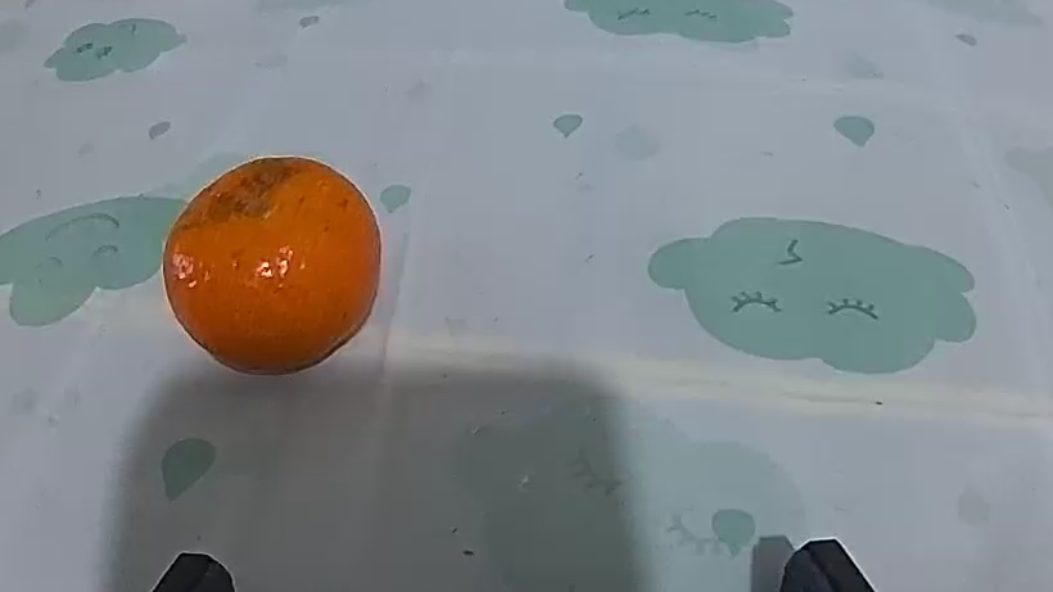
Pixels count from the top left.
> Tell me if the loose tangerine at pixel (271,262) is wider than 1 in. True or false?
True.
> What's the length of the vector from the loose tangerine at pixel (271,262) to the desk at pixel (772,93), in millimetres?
Best guess: 143 mm.
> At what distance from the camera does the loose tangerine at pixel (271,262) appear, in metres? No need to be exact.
0.13 m, roughly.
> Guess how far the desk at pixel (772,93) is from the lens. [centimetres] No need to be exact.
The desk at pixel (772,93) sits about 20 cm away.
